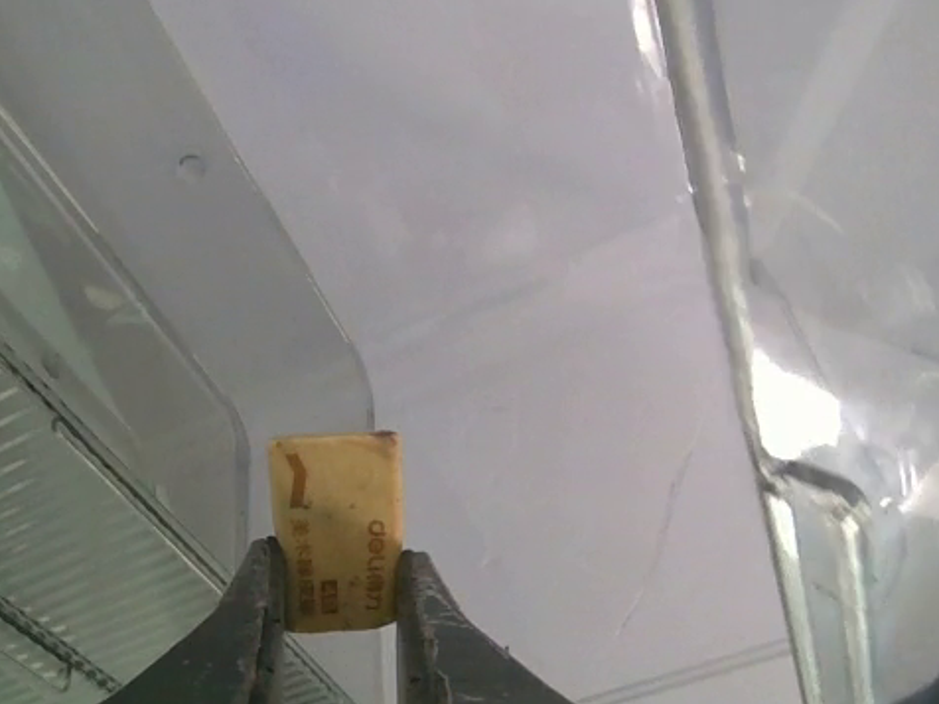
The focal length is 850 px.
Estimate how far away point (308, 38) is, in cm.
30.7
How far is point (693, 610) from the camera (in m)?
0.57
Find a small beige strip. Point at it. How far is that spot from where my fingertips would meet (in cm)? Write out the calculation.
Where the fingertips would meet: pixel (354, 567), depth ≈ 14.9 cm
Small beige strip: pixel (338, 503), depth ≈ 13.8 cm
Ahead = object depth - fingertip depth = 13.8 - 14.9 = -1.1 cm
Right of the fingertips ≈ -0.2 cm
Down from the fingertips ≈ -1.2 cm
Straight-line distance = sqrt(ahead^2 + right^2 + down^2) = sqrt((-1.1)^2 + (-0.2)^2 + (-1.2)^2) = 1.6 cm
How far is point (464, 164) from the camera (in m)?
0.33
